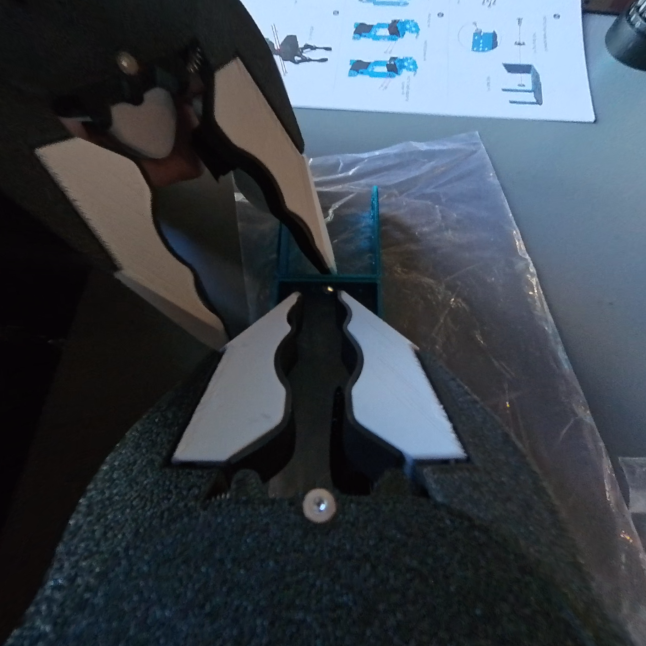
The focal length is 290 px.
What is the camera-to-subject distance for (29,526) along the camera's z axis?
14.9 centimetres

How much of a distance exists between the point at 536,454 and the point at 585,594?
0.128 meters

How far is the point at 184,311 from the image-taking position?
0.120 meters

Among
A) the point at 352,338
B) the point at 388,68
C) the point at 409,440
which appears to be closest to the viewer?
the point at 409,440

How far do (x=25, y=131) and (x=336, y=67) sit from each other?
223mm

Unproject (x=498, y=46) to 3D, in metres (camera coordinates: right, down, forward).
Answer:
(0.136, -0.215, 0.223)

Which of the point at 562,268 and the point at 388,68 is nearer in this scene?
the point at 562,268

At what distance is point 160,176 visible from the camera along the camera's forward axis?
0.150m

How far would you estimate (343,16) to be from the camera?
0.237 metres

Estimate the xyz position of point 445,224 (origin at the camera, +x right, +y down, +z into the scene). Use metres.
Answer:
(0.080, -0.065, 0.187)

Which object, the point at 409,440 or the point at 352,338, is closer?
the point at 409,440

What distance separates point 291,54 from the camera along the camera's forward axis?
22.9cm

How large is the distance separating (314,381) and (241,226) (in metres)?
0.114

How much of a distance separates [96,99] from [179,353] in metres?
0.120

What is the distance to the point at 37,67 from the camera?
0.082 metres

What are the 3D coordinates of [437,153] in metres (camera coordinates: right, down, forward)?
(0.080, -0.118, 0.200)

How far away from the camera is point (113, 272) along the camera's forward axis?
0.343 ft

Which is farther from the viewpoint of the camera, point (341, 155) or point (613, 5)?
point (613, 5)

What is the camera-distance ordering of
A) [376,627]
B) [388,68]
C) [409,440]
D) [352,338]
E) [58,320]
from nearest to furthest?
1. [376,627]
2. [409,440]
3. [352,338]
4. [58,320]
5. [388,68]

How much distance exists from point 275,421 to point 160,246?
84mm

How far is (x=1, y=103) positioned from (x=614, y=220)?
0.968 feet

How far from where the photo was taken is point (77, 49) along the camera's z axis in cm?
8.5

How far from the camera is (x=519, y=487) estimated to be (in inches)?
2.28
